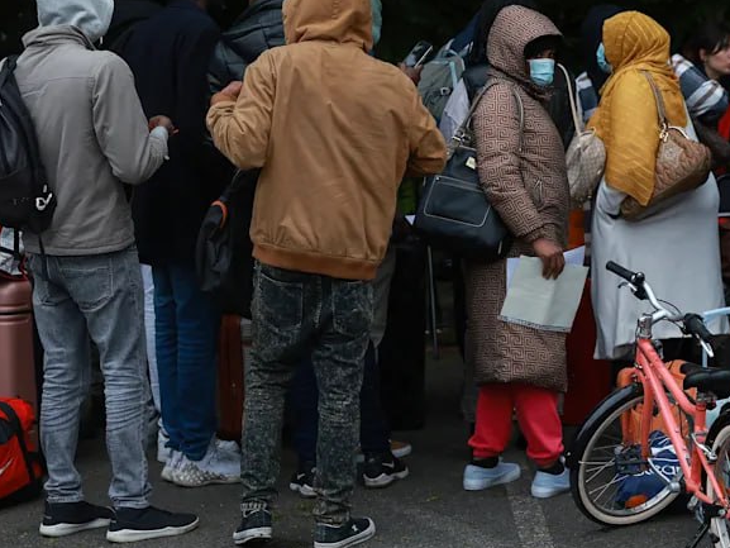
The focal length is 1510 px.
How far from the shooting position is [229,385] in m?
6.57

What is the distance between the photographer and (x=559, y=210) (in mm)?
5922

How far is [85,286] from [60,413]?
1.70 feet

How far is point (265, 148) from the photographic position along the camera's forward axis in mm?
5042

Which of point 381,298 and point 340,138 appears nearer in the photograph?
point 340,138

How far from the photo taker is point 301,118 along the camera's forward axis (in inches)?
198

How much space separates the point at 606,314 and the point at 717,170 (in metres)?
0.95

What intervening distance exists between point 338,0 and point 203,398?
189 cm

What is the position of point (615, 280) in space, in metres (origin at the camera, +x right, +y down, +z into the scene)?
(1.01, 0.03, 6.03)

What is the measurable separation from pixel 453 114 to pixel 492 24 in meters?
0.40

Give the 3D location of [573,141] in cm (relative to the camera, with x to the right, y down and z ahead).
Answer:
(84, -54, 607)

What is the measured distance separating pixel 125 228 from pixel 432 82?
1722 millimetres

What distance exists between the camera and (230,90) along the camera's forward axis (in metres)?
5.30

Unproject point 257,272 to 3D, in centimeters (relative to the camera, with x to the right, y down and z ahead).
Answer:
(-37, 0, 523)

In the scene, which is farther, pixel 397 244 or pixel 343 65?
pixel 397 244

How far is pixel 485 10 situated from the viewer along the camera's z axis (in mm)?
6078

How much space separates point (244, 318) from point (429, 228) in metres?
1.01

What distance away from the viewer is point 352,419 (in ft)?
17.4

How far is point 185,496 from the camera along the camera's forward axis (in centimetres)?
615

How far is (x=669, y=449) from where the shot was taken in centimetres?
531

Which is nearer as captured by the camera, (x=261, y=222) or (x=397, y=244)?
(x=261, y=222)
